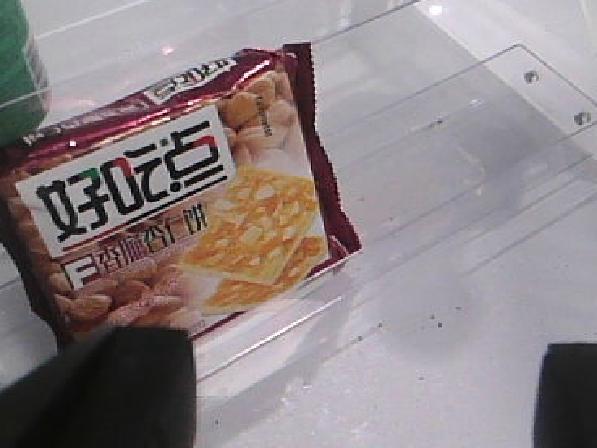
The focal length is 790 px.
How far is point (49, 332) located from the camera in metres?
0.404

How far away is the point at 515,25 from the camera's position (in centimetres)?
54.5

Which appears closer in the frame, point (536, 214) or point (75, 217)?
point (75, 217)

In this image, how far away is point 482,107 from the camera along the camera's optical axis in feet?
1.627

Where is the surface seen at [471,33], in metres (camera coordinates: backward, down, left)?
(-0.542, -0.133, -0.120)

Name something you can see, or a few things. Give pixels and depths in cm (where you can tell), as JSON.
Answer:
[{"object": "clear acrylic stand", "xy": [474, 128]}, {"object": "maroon cracker pack", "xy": [175, 211], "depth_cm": 33.5}]

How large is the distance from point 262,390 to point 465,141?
0.200 m

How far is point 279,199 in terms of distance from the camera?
36.1 cm

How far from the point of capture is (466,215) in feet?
1.448

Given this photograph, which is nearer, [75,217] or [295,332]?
[75,217]

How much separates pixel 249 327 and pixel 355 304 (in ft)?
0.178

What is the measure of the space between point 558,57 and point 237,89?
289mm

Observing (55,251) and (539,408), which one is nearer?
(539,408)

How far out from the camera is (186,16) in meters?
0.562

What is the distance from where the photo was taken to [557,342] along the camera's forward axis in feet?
1.310

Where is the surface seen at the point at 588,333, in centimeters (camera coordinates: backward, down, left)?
(-39.0, 5.6, -14.6)

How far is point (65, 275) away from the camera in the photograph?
325mm

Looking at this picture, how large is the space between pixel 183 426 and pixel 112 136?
21.1 centimetres
